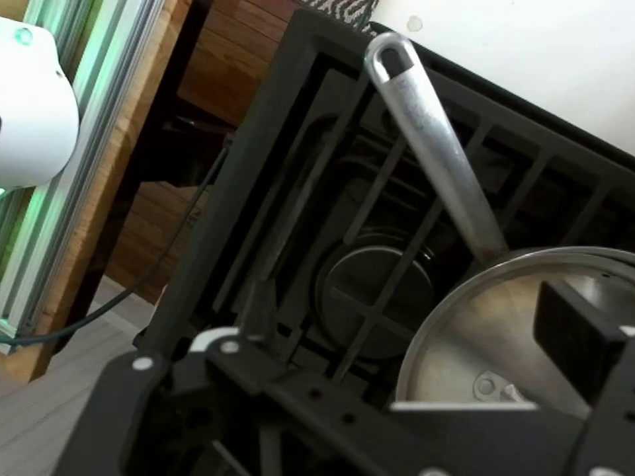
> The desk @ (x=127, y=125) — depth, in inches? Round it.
21 in
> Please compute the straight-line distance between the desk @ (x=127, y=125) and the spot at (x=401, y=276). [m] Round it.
0.35 m
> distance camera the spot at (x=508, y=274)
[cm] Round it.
30 cm
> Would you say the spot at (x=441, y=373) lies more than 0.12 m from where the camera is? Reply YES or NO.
YES
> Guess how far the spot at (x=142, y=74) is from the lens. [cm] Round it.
53 cm
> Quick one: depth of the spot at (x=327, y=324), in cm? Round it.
47 cm
